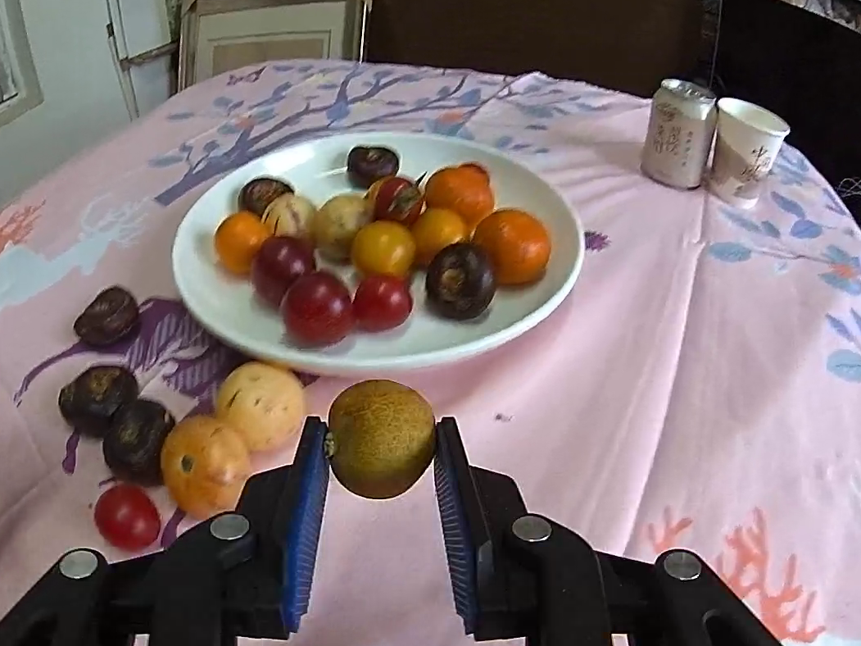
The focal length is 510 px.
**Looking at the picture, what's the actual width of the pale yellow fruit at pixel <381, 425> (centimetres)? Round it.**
2 cm

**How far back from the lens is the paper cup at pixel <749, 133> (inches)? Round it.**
13 in

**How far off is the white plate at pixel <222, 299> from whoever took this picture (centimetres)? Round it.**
29 cm

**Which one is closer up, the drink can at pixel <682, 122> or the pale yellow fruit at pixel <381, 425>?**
the pale yellow fruit

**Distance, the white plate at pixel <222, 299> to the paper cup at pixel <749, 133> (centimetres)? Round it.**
43 cm

